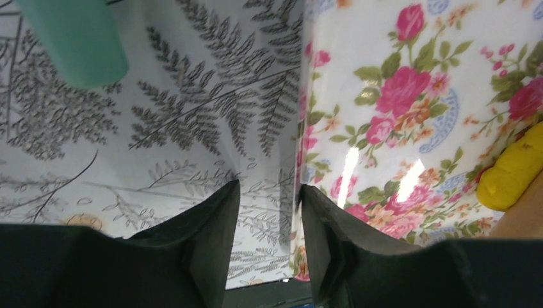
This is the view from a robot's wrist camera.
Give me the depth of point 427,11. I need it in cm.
roughly 10.7 centimeters
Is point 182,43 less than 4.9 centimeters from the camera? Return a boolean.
false
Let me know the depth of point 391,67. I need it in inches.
roughly 4.7 inches
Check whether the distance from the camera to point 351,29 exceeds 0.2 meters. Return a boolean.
false
